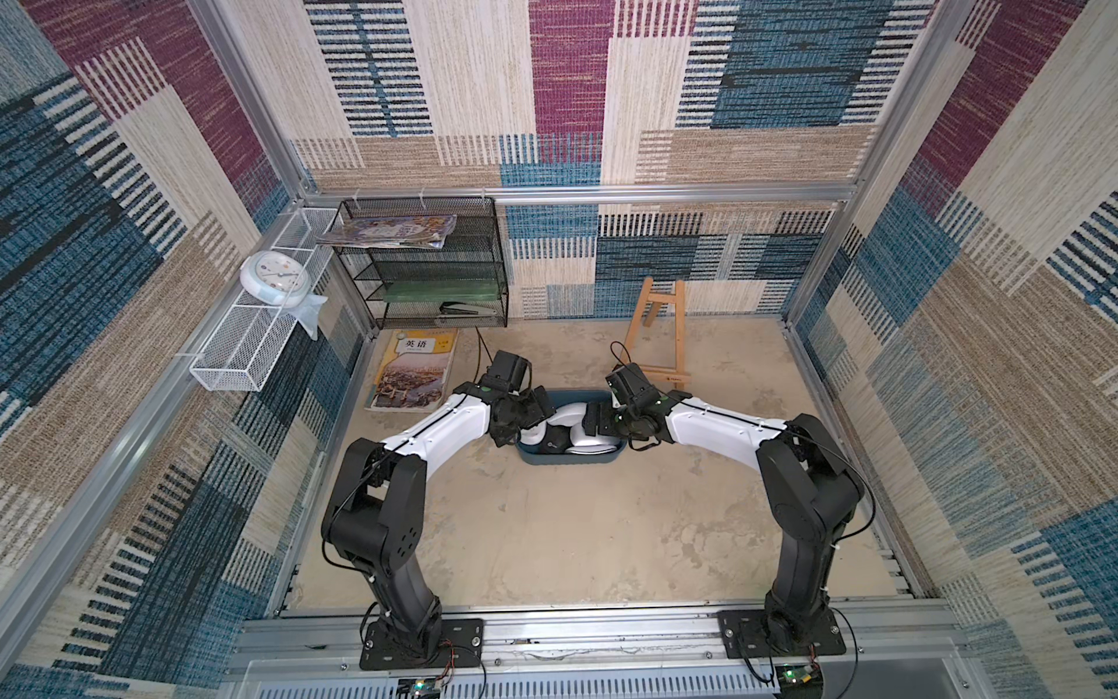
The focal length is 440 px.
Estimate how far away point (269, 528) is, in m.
0.842
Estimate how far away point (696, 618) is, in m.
0.781
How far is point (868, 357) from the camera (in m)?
0.965
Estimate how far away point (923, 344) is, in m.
0.815
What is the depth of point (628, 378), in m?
0.752
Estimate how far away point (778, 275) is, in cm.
116.3
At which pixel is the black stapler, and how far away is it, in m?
(449, 307), 1.120 m
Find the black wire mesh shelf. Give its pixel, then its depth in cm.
(448, 285), 113.2 cm
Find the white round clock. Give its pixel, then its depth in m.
(280, 279), 0.764 m
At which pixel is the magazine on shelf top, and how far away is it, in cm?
(379, 232), 88.4 cm
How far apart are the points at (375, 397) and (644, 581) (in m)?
0.722
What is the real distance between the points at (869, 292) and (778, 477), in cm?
68.2
